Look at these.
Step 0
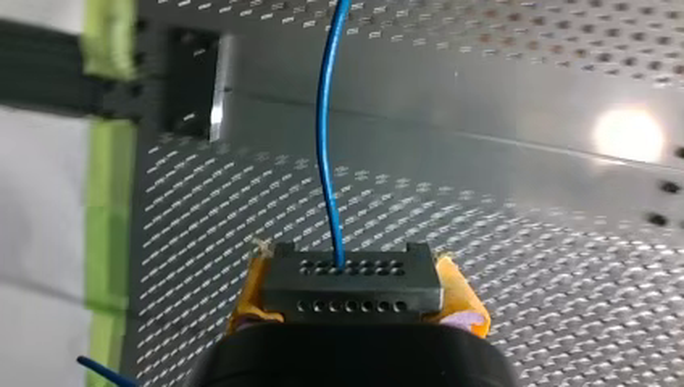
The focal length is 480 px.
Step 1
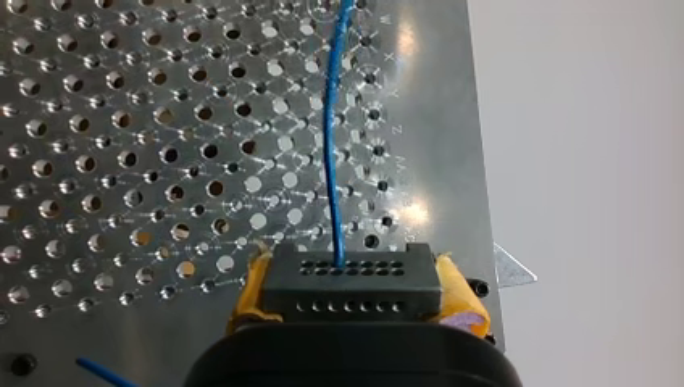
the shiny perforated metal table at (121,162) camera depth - 0.248 meters.
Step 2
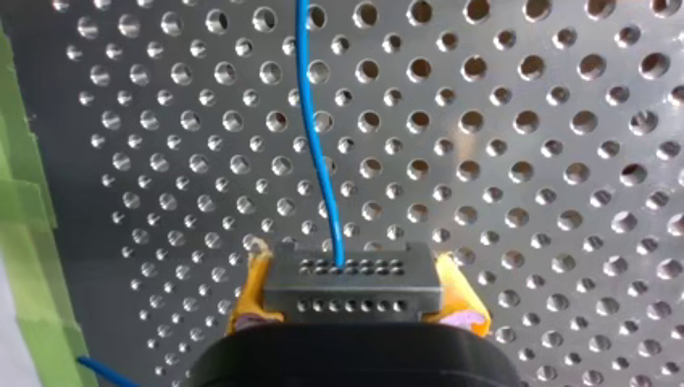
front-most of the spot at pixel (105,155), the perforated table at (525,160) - The perforated table at (525,160).
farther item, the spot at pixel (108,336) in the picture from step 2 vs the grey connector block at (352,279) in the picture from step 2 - The spot at pixel (108,336) in the picture from step 2.
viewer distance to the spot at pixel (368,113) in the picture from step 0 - 0.445 meters.
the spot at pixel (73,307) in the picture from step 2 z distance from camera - 0.280 meters.
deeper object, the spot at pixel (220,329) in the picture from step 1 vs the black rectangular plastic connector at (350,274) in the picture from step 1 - The spot at pixel (220,329) in the picture from step 1.
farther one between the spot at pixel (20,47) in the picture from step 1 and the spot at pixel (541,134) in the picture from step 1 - The spot at pixel (541,134) in the picture from step 1.
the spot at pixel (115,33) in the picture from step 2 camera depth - 0.205 meters.
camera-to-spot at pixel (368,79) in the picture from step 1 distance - 0.269 meters.
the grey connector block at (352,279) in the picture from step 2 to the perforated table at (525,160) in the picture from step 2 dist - 0.106 meters.
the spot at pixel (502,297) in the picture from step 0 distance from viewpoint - 0.469 meters.
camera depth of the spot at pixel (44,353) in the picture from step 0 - 0.580 meters.
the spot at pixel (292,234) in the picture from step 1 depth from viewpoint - 0.263 meters.
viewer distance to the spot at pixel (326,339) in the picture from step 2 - 0.084 meters.
